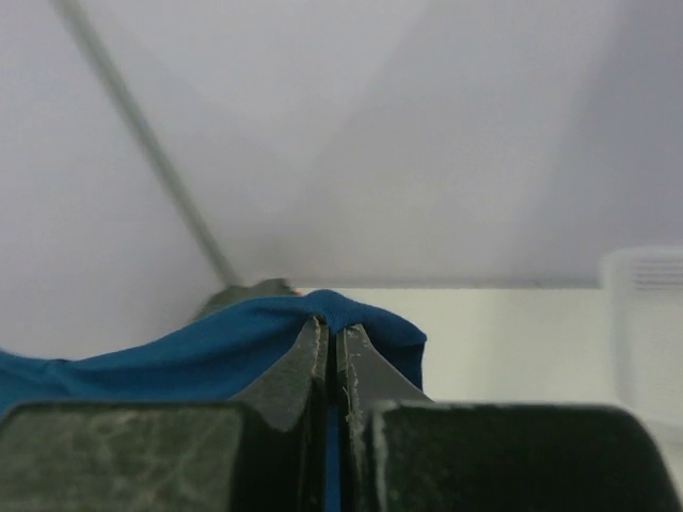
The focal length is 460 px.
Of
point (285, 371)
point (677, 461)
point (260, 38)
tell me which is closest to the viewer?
point (285, 371)

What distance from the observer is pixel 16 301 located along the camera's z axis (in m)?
0.873

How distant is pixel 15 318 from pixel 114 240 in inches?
10.30

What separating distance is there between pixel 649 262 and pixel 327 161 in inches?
24.70

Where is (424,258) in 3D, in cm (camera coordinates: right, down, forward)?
(18.6, 0.6, 104.5)

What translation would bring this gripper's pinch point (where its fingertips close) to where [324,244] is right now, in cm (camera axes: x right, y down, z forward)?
(-3.9, -4.7, 98.8)

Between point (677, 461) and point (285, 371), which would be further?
point (677, 461)

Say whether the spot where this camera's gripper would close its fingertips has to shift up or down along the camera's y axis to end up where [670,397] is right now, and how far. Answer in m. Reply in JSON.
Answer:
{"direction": "down", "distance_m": 0.188}

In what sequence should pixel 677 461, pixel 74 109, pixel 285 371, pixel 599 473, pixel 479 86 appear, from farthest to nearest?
pixel 74 109 > pixel 479 86 > pixel 677 461 > pixel 285 371 > pixel 599 473

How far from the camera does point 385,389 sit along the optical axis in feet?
0.266

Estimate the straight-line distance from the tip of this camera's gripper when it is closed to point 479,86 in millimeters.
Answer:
720

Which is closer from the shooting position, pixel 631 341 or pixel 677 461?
pixel 677 461

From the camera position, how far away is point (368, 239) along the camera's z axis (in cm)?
107.2

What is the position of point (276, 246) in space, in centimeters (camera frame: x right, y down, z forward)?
(-17.0, -2.4, 121.4)

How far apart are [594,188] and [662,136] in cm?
12.5

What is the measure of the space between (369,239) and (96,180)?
2.056 feet

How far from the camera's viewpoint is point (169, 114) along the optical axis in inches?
41.74

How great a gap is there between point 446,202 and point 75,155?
791 millimetres

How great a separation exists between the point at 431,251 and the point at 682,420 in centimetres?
53.6

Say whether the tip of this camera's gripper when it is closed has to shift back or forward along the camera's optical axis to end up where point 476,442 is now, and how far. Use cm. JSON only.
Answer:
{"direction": "back", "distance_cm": 11.7}

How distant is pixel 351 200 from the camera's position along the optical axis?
1.016m

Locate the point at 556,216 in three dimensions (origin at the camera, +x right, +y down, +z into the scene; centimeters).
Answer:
(39.8, -7.4, 85.7)

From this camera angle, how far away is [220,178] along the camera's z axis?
3.714ft

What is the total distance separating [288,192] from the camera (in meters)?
1.075

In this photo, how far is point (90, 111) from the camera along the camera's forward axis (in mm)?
1007

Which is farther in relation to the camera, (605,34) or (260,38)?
(260,38)

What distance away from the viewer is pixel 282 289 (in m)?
1.159
